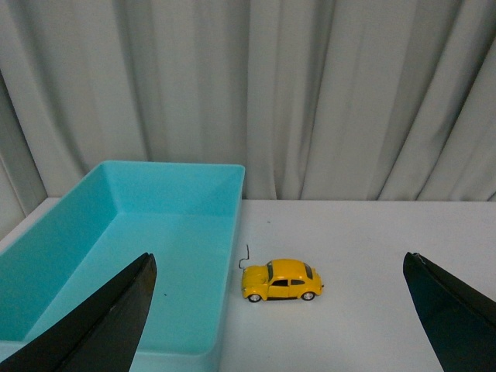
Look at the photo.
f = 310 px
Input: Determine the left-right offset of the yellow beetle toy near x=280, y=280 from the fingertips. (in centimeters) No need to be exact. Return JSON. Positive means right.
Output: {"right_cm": 3}
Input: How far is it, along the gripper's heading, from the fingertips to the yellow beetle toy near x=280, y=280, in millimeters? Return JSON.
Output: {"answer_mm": 202}
